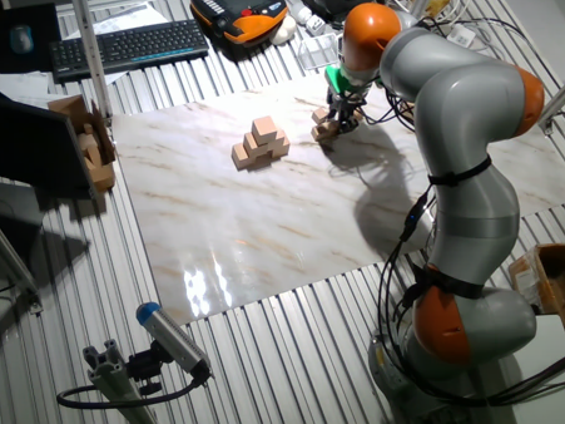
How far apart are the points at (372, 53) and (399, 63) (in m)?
0.169
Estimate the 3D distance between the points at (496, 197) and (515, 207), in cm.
4.6
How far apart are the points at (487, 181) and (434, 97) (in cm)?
16.2
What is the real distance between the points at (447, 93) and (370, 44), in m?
0.363
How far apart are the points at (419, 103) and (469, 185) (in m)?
0.155
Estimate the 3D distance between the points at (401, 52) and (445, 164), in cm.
26.6
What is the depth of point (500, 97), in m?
0.888
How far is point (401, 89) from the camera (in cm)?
108.3
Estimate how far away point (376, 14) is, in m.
1.199
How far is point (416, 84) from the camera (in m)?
1.053
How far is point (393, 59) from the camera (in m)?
1.078
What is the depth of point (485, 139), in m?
0.909
